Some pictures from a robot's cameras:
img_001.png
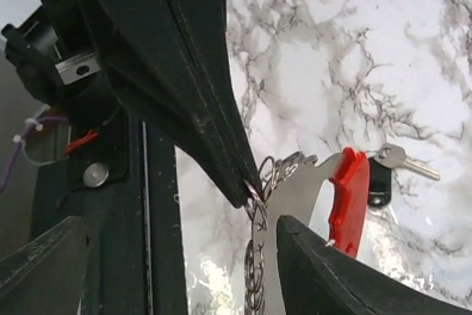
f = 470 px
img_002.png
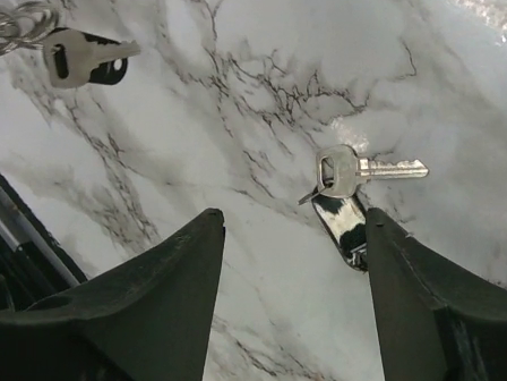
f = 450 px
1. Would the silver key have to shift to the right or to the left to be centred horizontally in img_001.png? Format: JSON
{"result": "left"}
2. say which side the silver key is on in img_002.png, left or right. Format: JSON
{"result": "right"}
